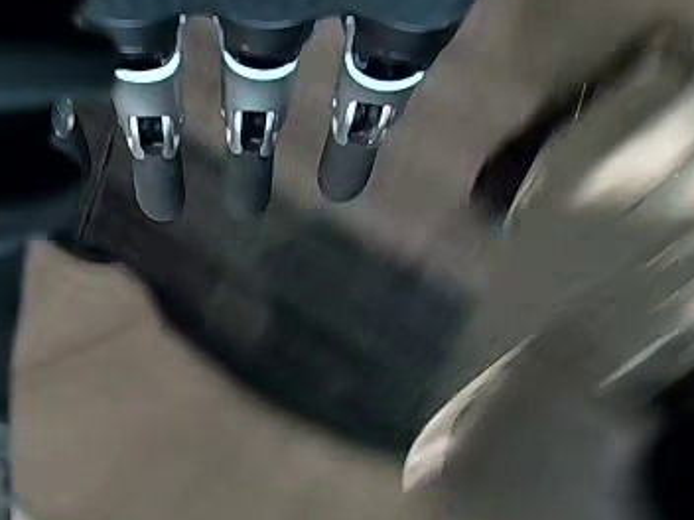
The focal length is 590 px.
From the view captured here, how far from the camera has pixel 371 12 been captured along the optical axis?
80 mm

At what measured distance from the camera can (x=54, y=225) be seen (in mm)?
64

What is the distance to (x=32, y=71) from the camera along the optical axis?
0.054m

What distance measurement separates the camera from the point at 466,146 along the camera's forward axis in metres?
0.661

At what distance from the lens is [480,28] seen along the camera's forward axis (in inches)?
25.29

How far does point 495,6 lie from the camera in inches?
24.98
